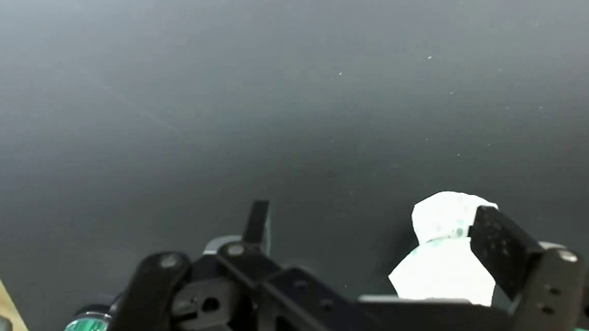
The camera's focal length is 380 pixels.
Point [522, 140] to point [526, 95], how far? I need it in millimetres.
about 66 mm
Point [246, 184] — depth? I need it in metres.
about 0.566 m
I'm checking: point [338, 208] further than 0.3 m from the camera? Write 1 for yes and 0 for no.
1
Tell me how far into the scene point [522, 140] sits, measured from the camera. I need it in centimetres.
about 55.0 cm
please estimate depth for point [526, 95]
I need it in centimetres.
about 52.8 cm
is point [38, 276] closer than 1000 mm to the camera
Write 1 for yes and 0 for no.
1
